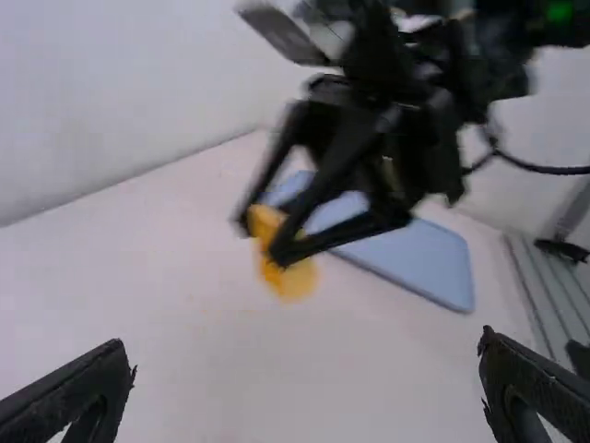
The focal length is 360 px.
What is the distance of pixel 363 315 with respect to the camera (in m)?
0.462

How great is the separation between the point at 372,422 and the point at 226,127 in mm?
660

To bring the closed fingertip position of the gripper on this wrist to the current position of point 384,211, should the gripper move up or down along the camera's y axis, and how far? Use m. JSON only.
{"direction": "up", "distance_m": 0.042}

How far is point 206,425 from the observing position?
0.288 metres

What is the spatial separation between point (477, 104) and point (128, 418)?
1.058 ft

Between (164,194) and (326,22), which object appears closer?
(326,22)

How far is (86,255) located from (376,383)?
348 mm

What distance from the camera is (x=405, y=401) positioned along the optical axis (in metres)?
0.369

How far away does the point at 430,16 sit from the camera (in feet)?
0.612

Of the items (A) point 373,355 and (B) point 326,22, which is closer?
(B) point 326,22

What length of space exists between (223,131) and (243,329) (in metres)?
0.540

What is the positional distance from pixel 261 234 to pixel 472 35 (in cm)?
15.5

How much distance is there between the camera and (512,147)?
2.515 ft

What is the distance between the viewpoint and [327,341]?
0.405 meters

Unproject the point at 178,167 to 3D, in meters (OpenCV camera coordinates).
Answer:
(-0.224, -0.103, 0.645)

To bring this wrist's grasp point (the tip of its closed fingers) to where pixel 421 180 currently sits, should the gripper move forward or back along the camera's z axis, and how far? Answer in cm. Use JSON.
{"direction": "forward", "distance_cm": 8.6}

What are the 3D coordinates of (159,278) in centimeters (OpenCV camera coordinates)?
(-16.3, 6.0, 40.6)

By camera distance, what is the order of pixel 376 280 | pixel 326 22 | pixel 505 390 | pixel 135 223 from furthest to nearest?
pixel 376 280 → pixel 135 223 → pixel 326 22 → pixel 505 390

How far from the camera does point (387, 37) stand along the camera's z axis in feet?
0.528

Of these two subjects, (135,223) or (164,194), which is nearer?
(135,223)

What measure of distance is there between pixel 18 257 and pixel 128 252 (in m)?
0.104

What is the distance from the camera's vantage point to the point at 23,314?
31.9cm

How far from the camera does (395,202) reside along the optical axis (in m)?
0.190

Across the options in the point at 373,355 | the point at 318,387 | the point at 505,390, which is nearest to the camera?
the point at 505,390

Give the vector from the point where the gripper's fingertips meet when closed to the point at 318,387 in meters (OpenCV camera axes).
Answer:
(0.015, 0.124, 0.256)

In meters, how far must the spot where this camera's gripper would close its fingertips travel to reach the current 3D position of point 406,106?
0.124

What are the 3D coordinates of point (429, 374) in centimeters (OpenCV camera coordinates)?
(14.5, 17.1, 41.1)
